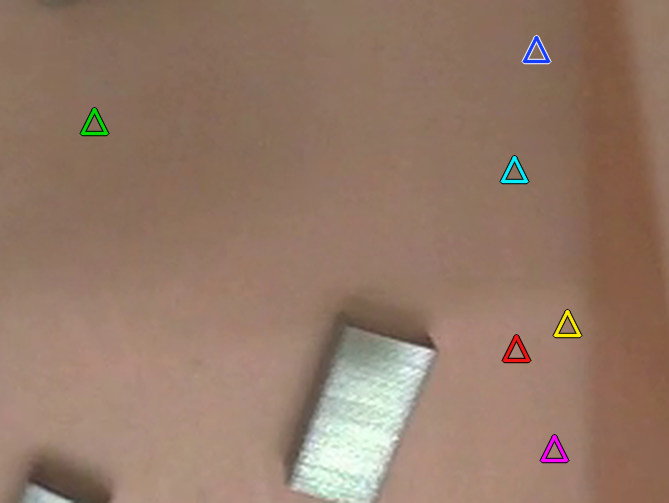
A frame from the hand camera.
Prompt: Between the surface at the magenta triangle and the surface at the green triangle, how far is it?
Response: The surface at the magenta triangle lies at a distance from the surface at the green triangle of about 7.7cm.

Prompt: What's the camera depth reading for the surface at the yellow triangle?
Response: The camera depth at the surface at the yellow triangle is 13.5cm.

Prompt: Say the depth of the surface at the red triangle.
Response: Judging by eye, the surface at the red triangle is 13.6cm from the camera.

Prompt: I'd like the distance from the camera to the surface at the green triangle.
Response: From the lens, the surface at the green triangle is about 12.2cm away.

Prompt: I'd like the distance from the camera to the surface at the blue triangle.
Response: The distance from the camera to the surface at the blue triangle is 12.5cm.

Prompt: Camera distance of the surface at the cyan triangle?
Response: The range from the camera to the surface at the cyan triangle is 12.9cm.

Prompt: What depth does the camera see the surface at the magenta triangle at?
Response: Judging by eye, the surface at the magenta triangle is 14.1cm from the camera.

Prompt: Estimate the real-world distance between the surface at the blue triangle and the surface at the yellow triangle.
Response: In the real scene, the surface at the blue triangle and the surface at the yellow triangle are separated by 3.5cm, point to point.

